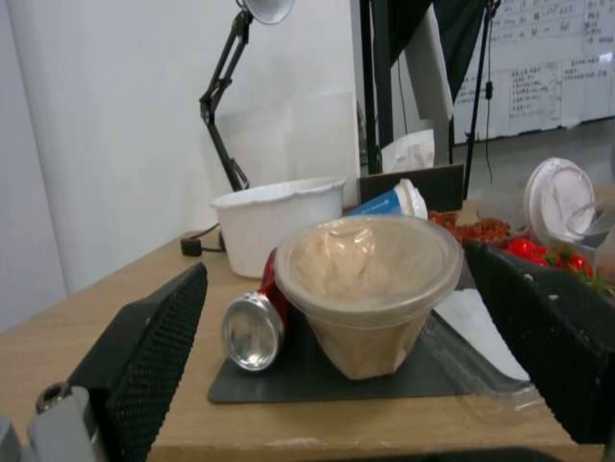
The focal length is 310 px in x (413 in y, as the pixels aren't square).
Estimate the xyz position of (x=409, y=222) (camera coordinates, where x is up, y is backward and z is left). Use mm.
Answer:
(10, -314, -102)

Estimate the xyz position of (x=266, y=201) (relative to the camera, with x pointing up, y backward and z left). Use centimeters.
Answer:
(3.5, -41.0, 5.4)

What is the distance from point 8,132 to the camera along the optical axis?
2.563ft

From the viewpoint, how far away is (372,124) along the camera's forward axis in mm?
1342

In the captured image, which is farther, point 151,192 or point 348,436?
point 151,192

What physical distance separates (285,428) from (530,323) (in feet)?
0.505

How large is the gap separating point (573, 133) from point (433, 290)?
326.3 centimetres

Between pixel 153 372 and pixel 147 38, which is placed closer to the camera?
pixel 153 372

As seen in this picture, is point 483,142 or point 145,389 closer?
point 145,389

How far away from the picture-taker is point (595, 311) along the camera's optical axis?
74mm

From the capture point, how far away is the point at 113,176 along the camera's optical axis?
2.864 ft

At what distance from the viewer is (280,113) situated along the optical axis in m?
0.798

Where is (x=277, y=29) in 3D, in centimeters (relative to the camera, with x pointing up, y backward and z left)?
(38.4, -76.8, 7.6)

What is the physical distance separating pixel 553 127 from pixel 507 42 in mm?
612

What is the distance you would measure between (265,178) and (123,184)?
412mm

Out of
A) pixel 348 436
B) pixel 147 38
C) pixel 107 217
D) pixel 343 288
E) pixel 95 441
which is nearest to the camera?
pixel 95 441

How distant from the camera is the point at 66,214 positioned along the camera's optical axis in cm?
90.6

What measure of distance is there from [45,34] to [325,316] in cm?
105.2

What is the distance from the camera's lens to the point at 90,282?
93.7 cm

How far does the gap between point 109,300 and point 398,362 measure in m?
0.429

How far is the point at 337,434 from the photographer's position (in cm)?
18.9

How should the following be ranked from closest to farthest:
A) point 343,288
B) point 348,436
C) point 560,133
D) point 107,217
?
point 348,436
point 343,288
point 107,217
point 560,133

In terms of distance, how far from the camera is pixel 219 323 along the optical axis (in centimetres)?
35.0
